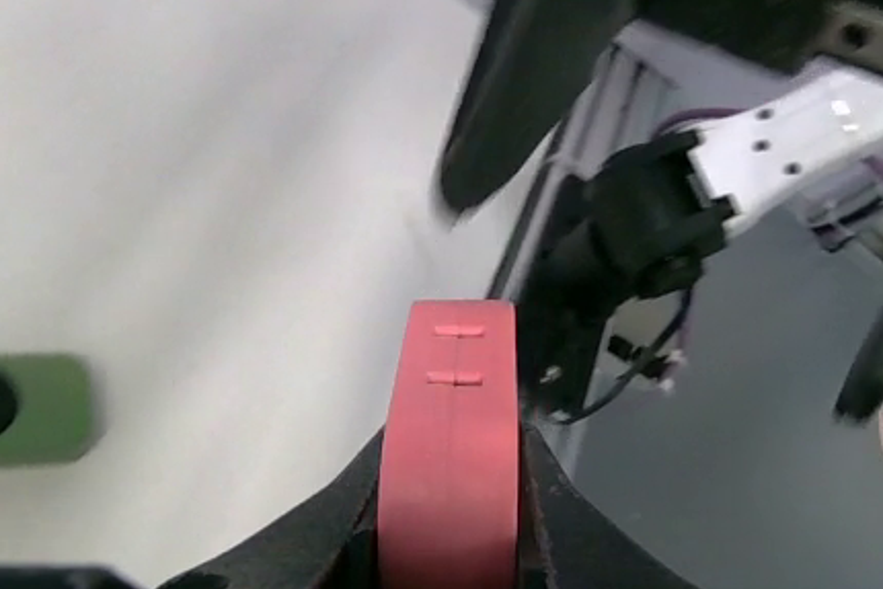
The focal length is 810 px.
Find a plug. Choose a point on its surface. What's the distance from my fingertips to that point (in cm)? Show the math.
Where the fingertips would meet: at (465, 439), depth ≈ 14.9 cm
Plug: at (450, 526), depth ≈ 9.4 cm
Forward = object depth − fingertip depth = 9.4 − 14.9 = -5.5 cm
Right of the fingertips ≈ 0.0 cm
Down from the fingertips ≈ 0.4 cm
Distance = √(forward² + right² + down²) = √((-5.5)² + 0.0² + 0.4²) = 5.5 cm
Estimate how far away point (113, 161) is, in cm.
45.1
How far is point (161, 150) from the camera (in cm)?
46.9
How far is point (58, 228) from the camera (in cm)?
42.1
